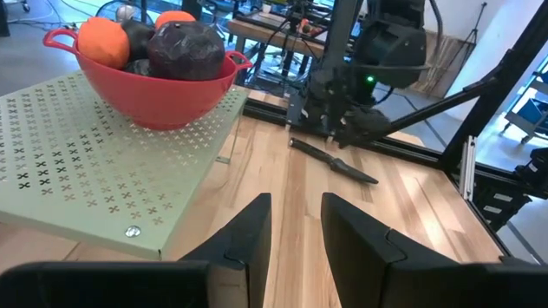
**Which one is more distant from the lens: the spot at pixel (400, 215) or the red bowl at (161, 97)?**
spot at pixel (400, 215)

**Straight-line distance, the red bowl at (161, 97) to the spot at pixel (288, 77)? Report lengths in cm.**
302.6

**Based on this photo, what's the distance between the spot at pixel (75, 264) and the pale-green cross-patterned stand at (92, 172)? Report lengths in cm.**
22.5

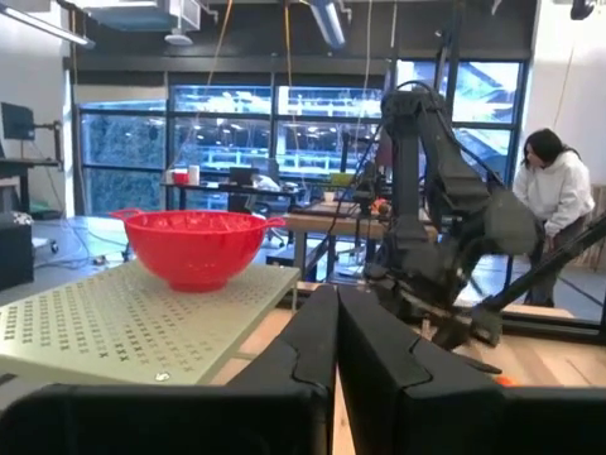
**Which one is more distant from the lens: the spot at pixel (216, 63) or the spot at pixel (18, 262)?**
spot at pixel (216, 63)

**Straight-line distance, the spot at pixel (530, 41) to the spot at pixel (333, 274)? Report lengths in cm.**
318.9

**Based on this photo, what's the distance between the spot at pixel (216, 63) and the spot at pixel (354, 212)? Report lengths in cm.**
322.4

